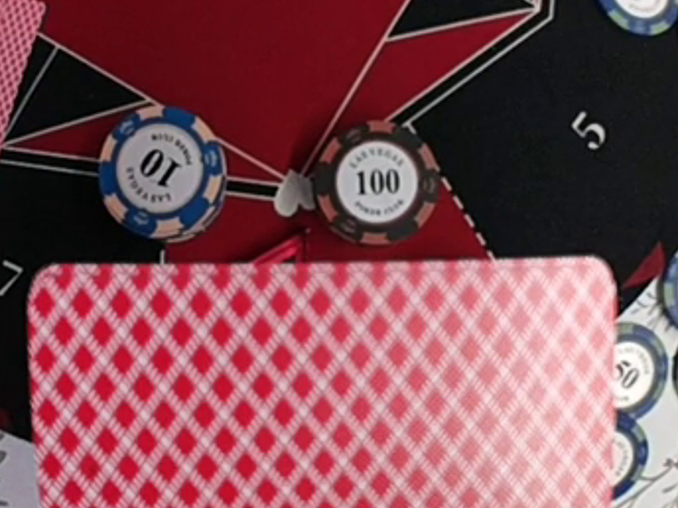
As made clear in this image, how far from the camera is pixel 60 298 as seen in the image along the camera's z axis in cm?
6.2

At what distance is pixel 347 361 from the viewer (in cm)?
6.6

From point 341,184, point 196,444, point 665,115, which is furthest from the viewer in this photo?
point 665,115

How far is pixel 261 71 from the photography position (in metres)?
0.23

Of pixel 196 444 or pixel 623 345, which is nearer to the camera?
pixel 196 444

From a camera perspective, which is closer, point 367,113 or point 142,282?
point 142,282

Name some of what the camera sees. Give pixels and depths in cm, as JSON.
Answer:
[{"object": "red-backed card", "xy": [316, 463], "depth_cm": 6.5}]

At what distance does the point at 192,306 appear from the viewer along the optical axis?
6.4 centimetres

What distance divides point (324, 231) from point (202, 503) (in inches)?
6.71

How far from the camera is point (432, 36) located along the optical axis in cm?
22.8

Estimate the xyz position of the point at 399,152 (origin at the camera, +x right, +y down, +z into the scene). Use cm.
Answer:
(1.9, -3.2, 21.2)

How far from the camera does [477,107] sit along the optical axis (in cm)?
23.0

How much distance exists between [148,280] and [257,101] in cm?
17.3

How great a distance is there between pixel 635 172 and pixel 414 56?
0.307 feet

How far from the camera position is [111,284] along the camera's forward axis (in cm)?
6.2

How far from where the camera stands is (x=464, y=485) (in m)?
0.07

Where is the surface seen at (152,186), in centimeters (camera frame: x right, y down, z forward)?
(-5.8, -2.1, 20.3)

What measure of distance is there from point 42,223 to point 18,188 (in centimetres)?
1.6
